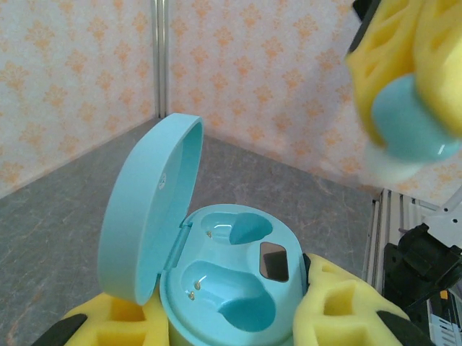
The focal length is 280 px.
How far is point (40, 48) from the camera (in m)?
0.565
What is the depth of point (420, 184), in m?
0.717
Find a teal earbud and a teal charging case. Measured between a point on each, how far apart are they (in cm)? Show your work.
Teal earbud: at (408, 119), depth ≈ 6.1 cm
Teal charging case: at (231, 303), depth ≈ 7.4 cm
Gap in the image plane ≈ 6.0 cm
Depth gap = 7.4 - 6.1 = 1.3 cm
Distance = √(gap in the image plane² + depth gap²) = √(6.0² + 1.3²) = 6.1 cm
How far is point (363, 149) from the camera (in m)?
0.742
